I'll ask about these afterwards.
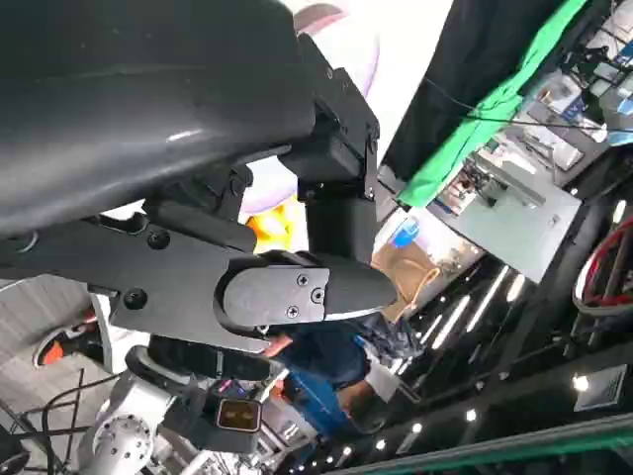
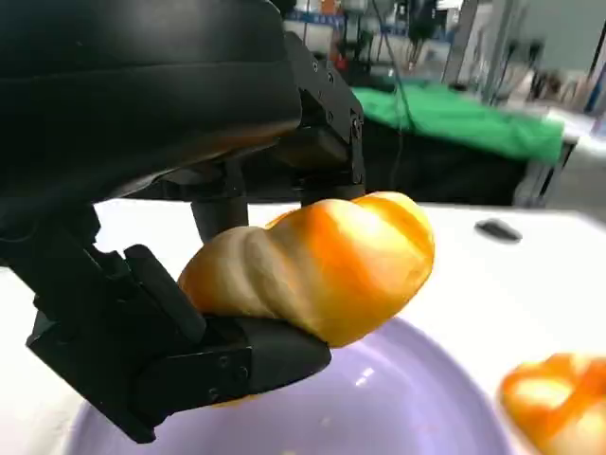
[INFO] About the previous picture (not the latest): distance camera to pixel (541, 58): 857 mm
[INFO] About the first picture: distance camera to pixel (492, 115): 966 mm
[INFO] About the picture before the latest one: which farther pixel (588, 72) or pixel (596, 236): pixel (596, 236)
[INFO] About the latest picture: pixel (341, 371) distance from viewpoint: 235 mm
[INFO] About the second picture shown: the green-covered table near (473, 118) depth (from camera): 764 mm
